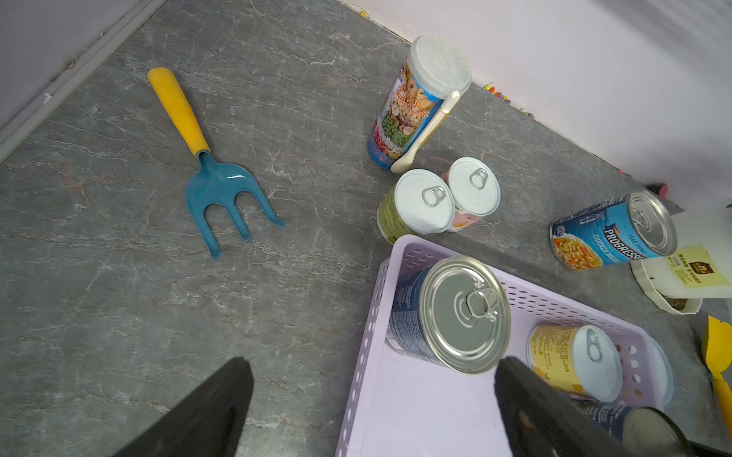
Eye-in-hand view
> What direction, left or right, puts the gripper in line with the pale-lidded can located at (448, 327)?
right
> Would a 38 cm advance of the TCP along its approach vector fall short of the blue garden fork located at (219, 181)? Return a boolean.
false
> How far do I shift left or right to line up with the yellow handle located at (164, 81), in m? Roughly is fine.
0.22 m left
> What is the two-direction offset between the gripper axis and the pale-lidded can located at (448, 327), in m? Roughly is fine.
0.06 m right, 0.07 m down
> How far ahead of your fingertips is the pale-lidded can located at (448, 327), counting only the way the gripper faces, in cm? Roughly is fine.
around 8 cm
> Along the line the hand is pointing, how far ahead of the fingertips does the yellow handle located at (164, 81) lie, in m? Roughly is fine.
around 0.25 m
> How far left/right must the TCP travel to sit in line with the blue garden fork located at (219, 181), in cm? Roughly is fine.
16 cm left
